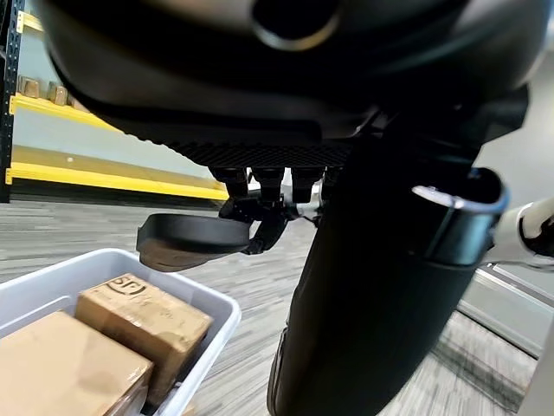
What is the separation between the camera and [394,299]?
0.226 feet

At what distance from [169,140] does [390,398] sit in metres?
0.114

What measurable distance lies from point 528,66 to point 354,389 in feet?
0.327

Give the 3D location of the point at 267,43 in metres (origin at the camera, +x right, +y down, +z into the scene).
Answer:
(-0.004, -0.033, 0.050)

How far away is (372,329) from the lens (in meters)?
0.076

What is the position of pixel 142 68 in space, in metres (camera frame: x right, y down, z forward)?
(-0.028, -0.029, 0.051)

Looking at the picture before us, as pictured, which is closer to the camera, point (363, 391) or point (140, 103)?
point (140, 103)

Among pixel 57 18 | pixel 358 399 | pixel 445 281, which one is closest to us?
pixel 57 18

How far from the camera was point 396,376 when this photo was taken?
0.280 ft

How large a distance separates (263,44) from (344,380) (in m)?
0.099

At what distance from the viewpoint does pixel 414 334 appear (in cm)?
7.4

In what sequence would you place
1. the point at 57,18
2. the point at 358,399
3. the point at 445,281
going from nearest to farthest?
the point at 57,18 < the point at 445,281 < the point at 358,399

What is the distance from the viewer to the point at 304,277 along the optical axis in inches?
3.53

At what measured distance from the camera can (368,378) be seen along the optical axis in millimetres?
86

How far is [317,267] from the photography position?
3.22 inches

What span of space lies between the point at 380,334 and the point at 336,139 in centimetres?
5.6

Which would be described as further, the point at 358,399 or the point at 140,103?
the point at 358,399

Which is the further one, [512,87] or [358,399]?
[358,399]

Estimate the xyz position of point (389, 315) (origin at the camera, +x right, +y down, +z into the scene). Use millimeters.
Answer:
(27, 26, 71)

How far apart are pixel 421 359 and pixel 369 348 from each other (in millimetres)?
19

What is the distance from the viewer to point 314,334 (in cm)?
8.6

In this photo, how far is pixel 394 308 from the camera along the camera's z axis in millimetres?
70

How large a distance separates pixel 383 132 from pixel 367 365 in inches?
2.76
